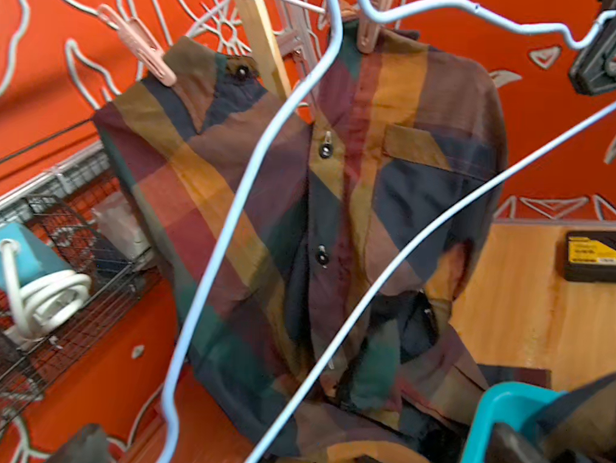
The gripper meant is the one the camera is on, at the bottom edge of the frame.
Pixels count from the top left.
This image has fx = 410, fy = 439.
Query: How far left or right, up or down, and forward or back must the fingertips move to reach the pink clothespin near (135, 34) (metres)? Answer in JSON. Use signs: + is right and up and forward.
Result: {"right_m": -0.139, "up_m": 0.057, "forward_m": 0.314}
